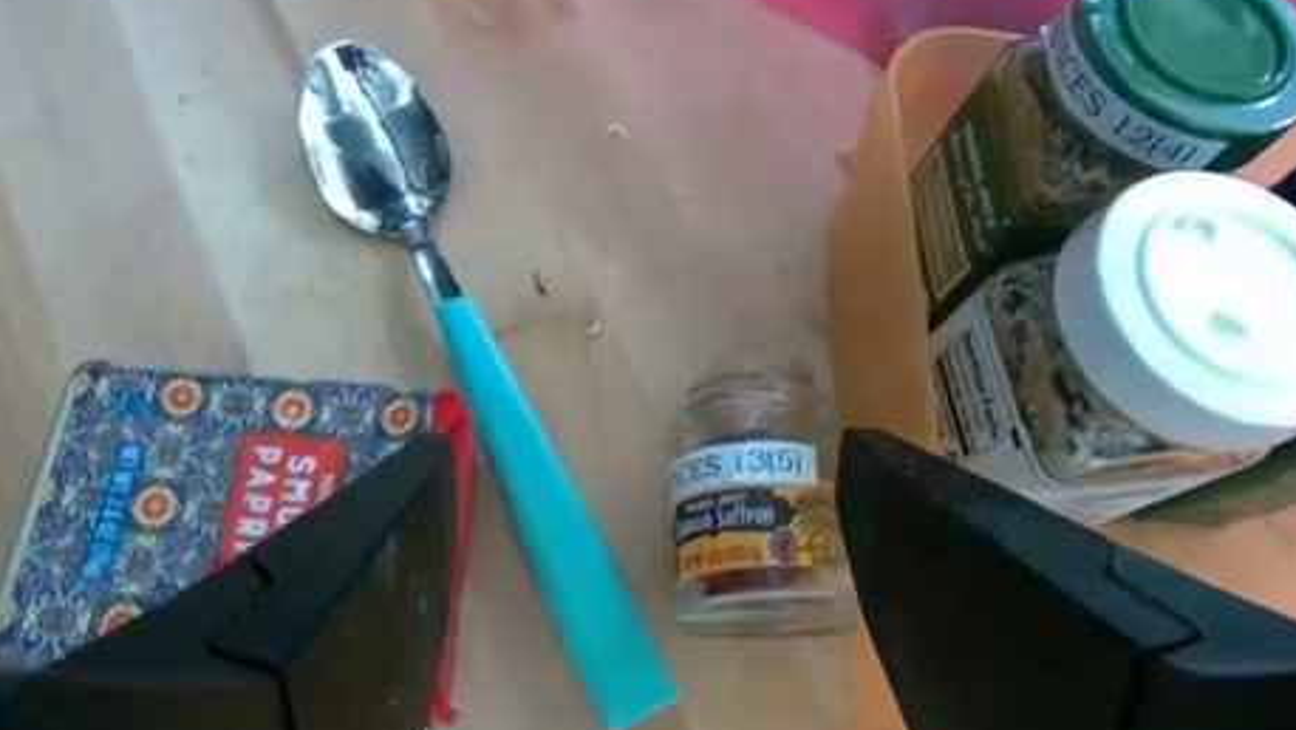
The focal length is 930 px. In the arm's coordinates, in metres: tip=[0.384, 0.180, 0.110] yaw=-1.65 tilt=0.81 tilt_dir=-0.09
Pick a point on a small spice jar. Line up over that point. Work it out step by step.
Small spice jar: pixel (759, 544)
Going straight down, the gripper lands at: (631, 626)
Gap right in the picture ≈ 0.026 m
Gap up in the picture ≈ 0.012 m
Picture right, in the arm's axes = (cos(yaw), sin(yaw)) = (cos(-1.65), sin(-1.65)) = (-0.079, -0.997)
Picture up, in the arm's axes = (-sin(yaw), cos(yaw)) = (0.997, -0.079)
Move = gap right · picture right + gap up · picture up = 0.026 · (-0.079, -0.997) + 0.012 · (0.997, -0.079) = (0.010, -0.027) m
New position = tip + move = (0.384, 0.180) + (0.010, -0.027) = (0.394, 0.153) m
Distance to move = √(0.010² + (-0.027)²) = 0.029 m
Lined up before the move (within 0.02 m)? 0.029 ≥ 0.02, so no
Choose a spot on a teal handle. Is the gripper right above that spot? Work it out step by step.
Teal handle: pixel (606, 640)
Going straight down, the gripper lands at: (631, 626)
Gap right in the picture ≈ -0.006 m
Gap up in the picture ≈ -0.003 m
Picture right, in the arm's axes = (cos(yaw), sin(yaw)) = (cos(-1.65), sin(-1.65)) = (-0.079, -0.997)
Picture up, in the arm's axes = (-sin(yaw), cos(yaw)) = (0.997, -0.079)
Move = gap right · picture right + gap up · picture up = -0.006 · (-0.079, -0.997) + (-0.003) · (0.997, -0.079) = (-0.003, 0.006) m
New position = tip + move = (0.384, 0.180) + (-0.003, 0.006) = (0.381, 0.186) m
Distance to move = √((-0.003)² + 0.006²) = 0.007 m
Lined up (within 0.02 m)? 0.007 < 0.02, so yes
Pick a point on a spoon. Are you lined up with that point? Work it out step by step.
Spoon: pixel (374, 145)
Going straight down, the gripper lands at: (631, 626)
Gap right in the picture ≈ -0.068 m
Gap up in the picture ≈ 0.123 m
Picture right, in the arm's axes = (cos(yaw), sin(yaw)) = (cos(-1.65), sin(-1.65)) = (-0.079, -0.997)
Picture up, in the arm's axes = (-sin(yaw), cos(yaw)) = (0.997, -0.079)
Move = gap right · picture right + gap up · picture up = -0.068 · (-0.079, -0.997) + 0.123 · (0.997, -0.079) = (0.128, 0.058) m
New position = tip + move = (0.384, 0.180) + (0.128, 0.058) = (0.512, 0.238) m
Distance to move = √(0.128² + 0.058²) = 0.141 m
Lined up (within 0.02 m)? 0.141 ≥ 0.02, so no
